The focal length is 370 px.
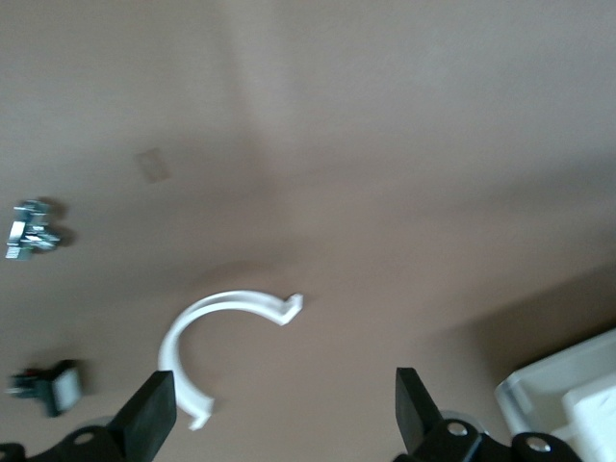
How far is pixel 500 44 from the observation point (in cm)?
32.7

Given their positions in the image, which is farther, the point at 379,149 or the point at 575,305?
the point at 575,305

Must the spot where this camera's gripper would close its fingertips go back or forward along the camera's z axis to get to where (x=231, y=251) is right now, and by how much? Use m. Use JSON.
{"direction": "forward", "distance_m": 0.212}

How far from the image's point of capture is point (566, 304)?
0.42 m

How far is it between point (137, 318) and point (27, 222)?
0.14 meters

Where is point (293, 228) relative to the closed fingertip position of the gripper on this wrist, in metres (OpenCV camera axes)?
(-0.008, -0.069, 0.208)

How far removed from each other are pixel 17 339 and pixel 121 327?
110 millimetres

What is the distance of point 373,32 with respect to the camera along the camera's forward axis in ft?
1.04

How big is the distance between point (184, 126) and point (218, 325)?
0.685 ft

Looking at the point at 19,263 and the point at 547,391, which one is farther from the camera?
the point at 547,391

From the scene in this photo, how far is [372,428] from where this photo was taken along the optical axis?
18.42 inches

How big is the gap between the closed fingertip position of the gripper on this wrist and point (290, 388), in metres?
0.30

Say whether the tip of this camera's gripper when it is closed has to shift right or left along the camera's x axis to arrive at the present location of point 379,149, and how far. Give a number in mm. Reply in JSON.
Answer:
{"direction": "right", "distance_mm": 75}

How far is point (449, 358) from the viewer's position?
43.8 cm

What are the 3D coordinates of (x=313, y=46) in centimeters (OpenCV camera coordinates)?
(0.2, -16.2, 31.9)

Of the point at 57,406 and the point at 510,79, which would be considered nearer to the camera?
the point at 510,79

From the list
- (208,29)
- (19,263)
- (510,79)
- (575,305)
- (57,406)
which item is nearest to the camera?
(208,29)

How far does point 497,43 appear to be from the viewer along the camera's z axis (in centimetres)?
32.7

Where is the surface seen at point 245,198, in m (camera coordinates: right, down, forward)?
(-0.063, -0.035, 0.359)

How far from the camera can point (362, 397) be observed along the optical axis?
0.45 metres

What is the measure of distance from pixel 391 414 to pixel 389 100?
1.209 ft

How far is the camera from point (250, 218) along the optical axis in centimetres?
36.6

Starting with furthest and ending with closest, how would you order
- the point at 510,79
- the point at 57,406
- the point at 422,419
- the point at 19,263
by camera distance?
the point at 57,406 > the point at 19,263 > the point at 510,79 > the point at 422,419

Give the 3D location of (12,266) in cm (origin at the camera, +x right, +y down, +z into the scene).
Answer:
(-29.6, 3.1, 36.7)

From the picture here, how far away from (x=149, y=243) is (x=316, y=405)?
271 millimetres

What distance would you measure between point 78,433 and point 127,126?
0.955 feet

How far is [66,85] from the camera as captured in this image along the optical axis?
0.32 m
